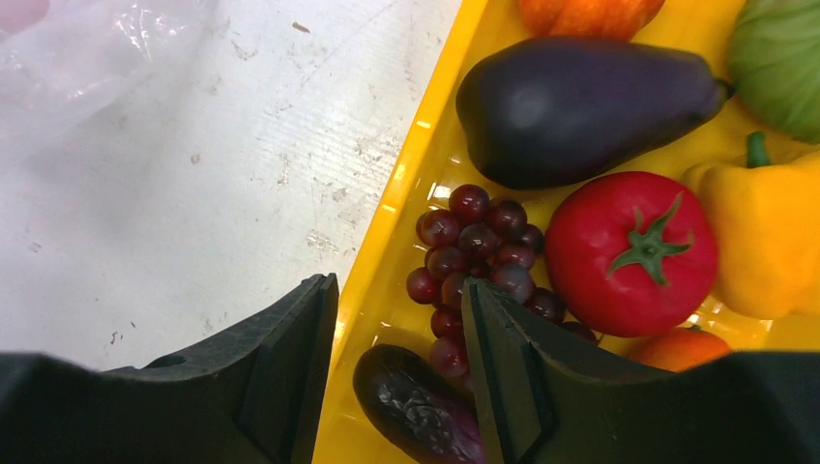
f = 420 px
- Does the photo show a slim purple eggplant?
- Yes.
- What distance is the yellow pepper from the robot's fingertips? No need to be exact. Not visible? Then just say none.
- 0.17 m.
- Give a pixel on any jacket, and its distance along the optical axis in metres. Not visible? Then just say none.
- none
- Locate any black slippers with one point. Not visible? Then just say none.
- none
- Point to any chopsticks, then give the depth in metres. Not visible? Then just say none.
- none
